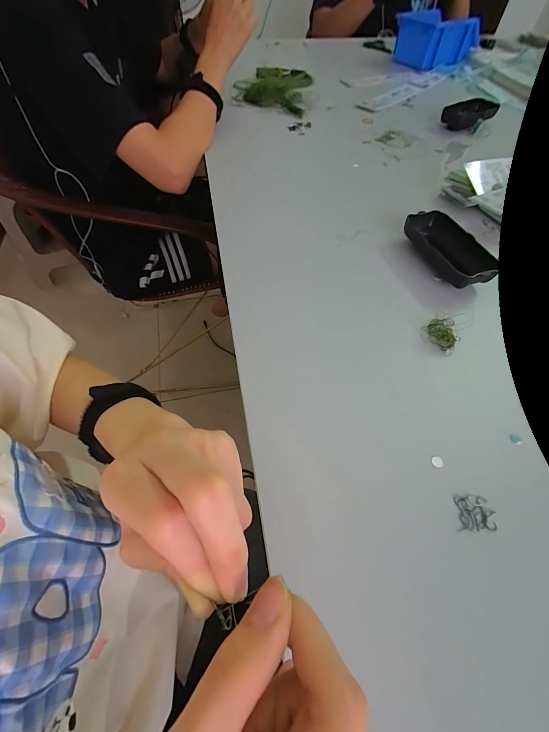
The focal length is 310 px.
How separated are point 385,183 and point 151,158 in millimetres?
344

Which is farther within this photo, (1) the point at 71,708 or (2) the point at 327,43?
(2) the point at 327,43

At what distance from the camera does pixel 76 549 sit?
0.657ft

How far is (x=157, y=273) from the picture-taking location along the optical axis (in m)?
0.727

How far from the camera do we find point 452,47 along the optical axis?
27.74 inches

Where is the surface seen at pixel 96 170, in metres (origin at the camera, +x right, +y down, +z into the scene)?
(-0.340, -0.372, 0.586)

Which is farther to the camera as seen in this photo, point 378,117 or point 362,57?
point 362,57

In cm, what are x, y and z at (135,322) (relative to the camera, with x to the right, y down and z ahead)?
(-64.6, -20.2, 142.6)

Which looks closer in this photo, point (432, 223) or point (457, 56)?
point (432, 223)

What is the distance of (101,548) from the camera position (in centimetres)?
22.0

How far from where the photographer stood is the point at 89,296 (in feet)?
4.610

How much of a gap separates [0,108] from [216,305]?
2.381ft

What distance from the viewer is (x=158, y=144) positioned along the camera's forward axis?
0.442 meters

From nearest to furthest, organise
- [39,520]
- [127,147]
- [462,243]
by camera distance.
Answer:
1. [39,520]
2. [462,243]
3. [127,147]

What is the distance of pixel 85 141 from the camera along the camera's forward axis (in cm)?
54.0

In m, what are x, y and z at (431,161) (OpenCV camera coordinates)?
(0.235, -0.306, 0.460)

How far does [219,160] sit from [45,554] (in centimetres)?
58.6

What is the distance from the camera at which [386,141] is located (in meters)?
0.523

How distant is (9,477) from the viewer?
17.6 cm

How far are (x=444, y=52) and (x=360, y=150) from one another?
503 mm

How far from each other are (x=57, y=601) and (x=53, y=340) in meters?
0.200

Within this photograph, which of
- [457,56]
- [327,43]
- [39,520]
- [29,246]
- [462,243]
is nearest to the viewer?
[39,520]

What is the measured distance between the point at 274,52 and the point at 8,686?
3.931ft
